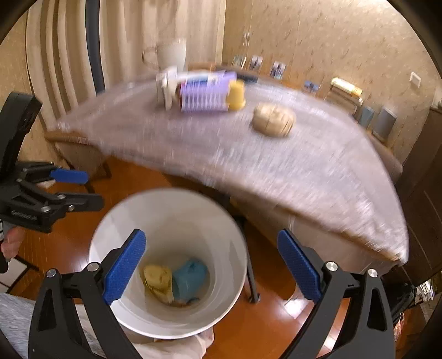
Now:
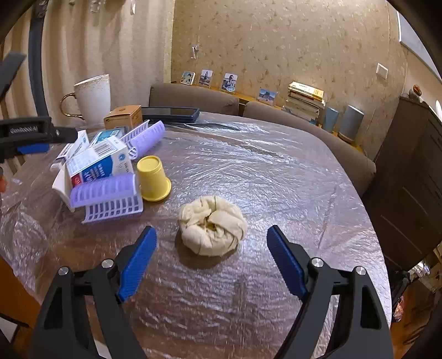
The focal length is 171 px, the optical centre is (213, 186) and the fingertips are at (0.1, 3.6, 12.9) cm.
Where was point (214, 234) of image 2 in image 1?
[276, 117]
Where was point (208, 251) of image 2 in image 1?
[272, 126]
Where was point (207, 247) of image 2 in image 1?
[272, 123]
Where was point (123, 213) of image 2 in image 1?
[214, 108]
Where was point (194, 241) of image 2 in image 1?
[265, 118]
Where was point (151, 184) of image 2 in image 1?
[235, 95]
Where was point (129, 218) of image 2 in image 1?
[218, 112]
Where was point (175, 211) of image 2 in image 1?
[249, 113]
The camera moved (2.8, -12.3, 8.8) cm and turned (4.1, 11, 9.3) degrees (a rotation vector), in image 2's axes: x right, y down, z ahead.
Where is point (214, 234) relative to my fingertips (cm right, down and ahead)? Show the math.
Same point in image 1: (276, 117)
Lens distortion: too large to triangulate
Estimated depth ≈ 13.3 cm
Right of the camera ≈ 0.1 cm
Down from the camera ≈ 3.9 cm
Offset = (right, down, depth) - fingertips = (0.1, 3.9, 13.3) - (0.1, 3.6, 12.9) = (0.0, 0.3, 0.4) cm
If I closed now, would that point be between the fingertips? yes
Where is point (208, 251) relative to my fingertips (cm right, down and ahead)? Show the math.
Same point in image 1: (272, 126)
Lens distortion: too large to triangulate
Estimated depth ≈ 12.9 cm
Right of the camera ≈ -0.3 cm
Down from the camera ≈ 5.2 cm
Offset = (right, down, depth) - fingertips = (-0.3, 5.2, 12.9) - (0.1, 3.6, 12.9) = (-0.4, 1.6, 0.0) cm
If I closed now, would that point be between the fingertips? maybe
